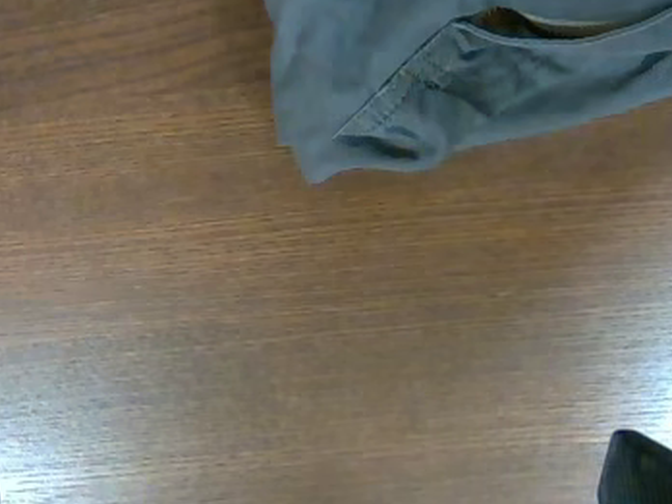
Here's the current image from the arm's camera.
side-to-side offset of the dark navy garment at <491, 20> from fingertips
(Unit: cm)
Approximately 6.1 centimetres to the right.

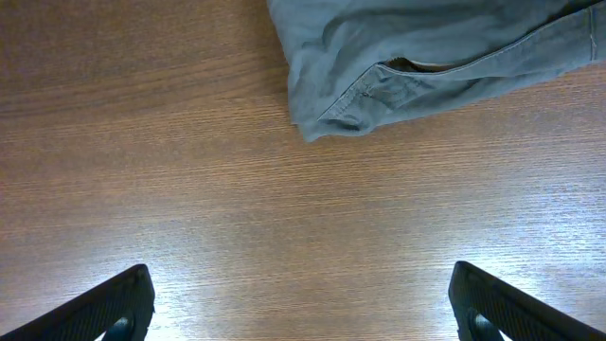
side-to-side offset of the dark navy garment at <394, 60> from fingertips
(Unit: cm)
Approximately 6.0 centimetres to the right.

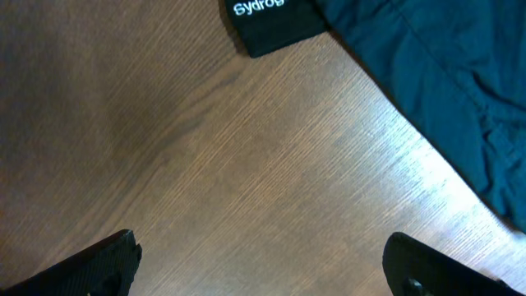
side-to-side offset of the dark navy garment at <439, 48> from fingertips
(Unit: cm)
Approximately 14.3 centimetres to the right.

